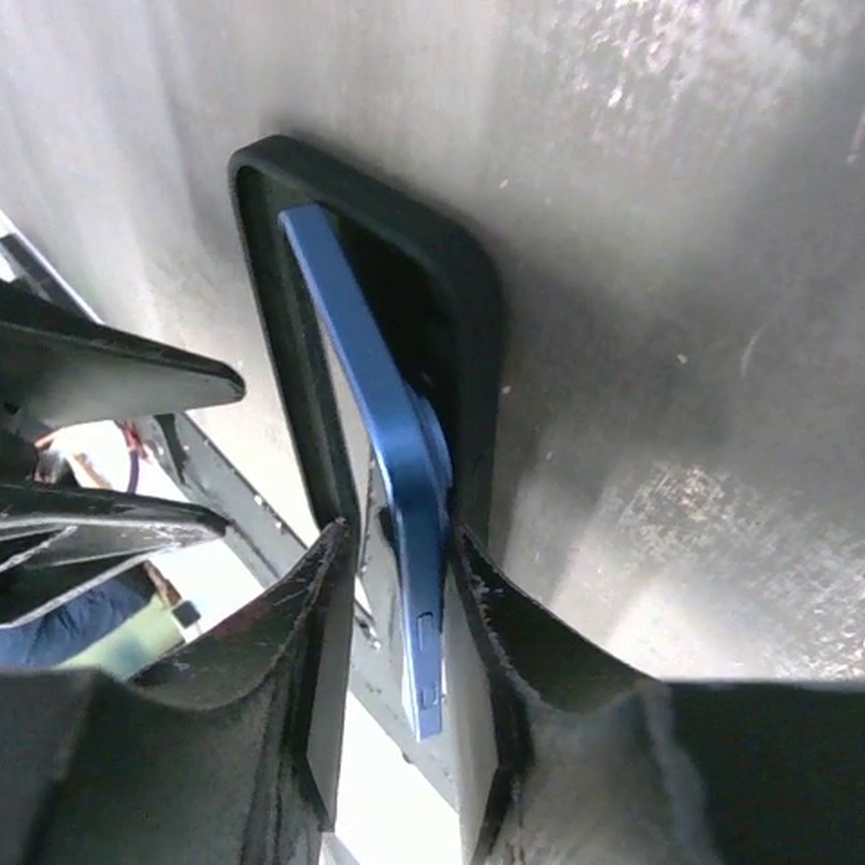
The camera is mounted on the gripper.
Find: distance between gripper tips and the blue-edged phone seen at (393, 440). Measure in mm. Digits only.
39
